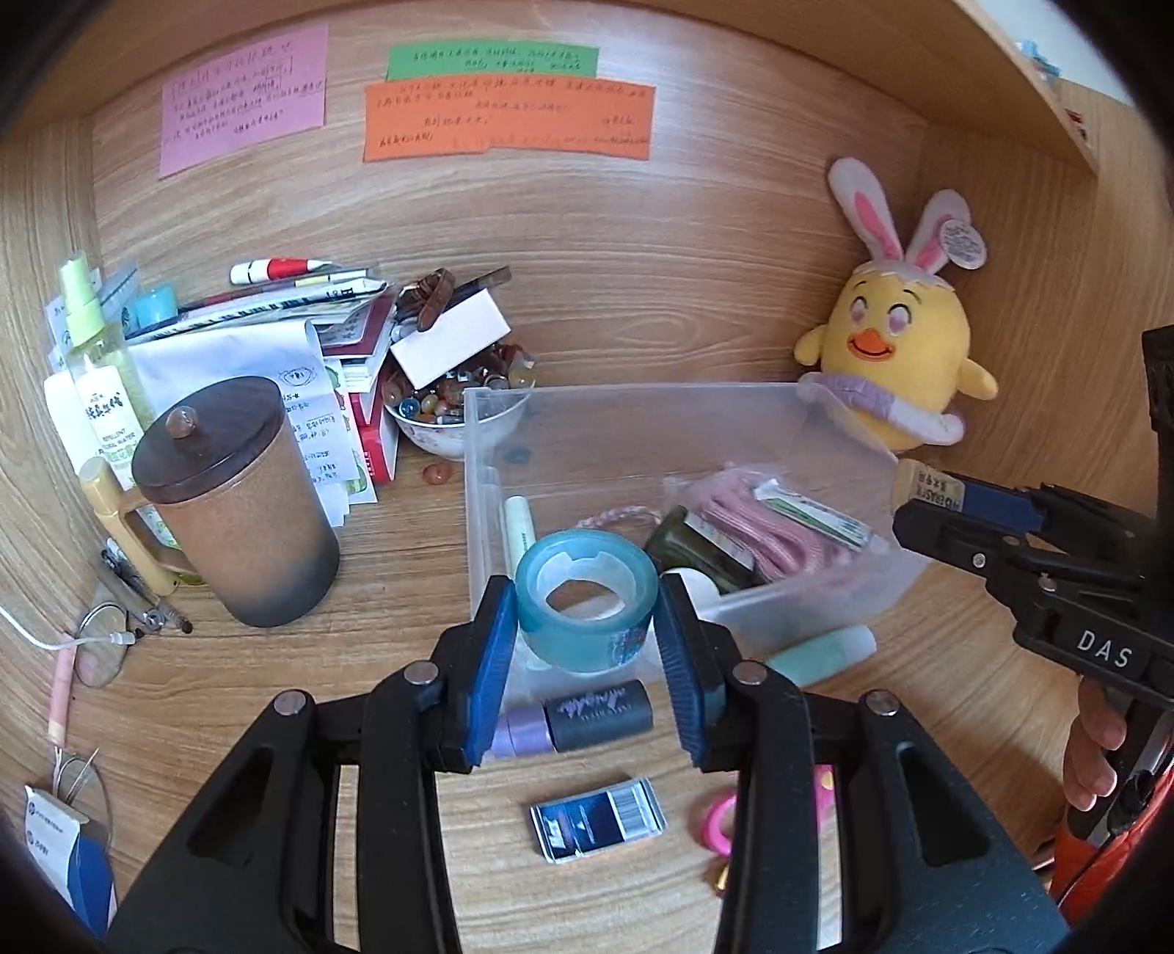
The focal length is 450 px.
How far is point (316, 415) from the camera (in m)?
0.226
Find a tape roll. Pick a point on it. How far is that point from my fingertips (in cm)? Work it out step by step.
Where the fingertips would meet: pixel (586, 594), depth ≈ 13.1 cm
Tape roll: pixel (601, 558), depth ≈ 13.0 cm
Ahead = object depth - fingertip depth = 13.0 - 13.1 = -0.1 cm
Right of the fingertips ≈ 0.4 cm
Down from the fingertips ≈ -1.1 cm
Total distance = √(ahead² + right² + down²) = √((-0.1)² + 0.4² + (-1.1)²) = 1.2 cm
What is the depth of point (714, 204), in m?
0.312
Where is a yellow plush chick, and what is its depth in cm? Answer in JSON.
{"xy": [890, 349], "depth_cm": 30.2}
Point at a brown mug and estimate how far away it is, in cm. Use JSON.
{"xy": [218, 465], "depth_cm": 13.7}
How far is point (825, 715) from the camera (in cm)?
6.7
